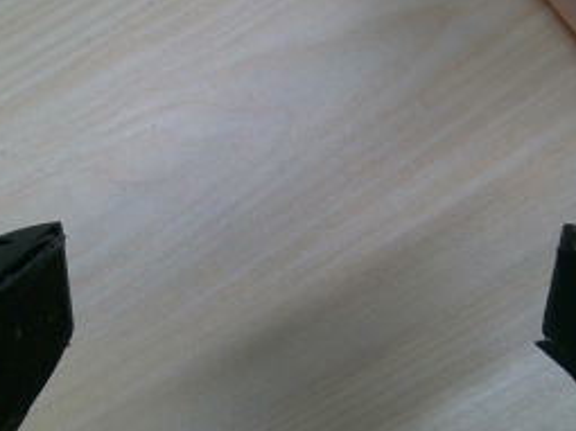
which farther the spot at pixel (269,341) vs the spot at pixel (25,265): the spot at pixel (269,341)
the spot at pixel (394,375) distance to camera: 135 mm
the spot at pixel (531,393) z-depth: 131 mm
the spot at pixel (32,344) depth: 74 mm
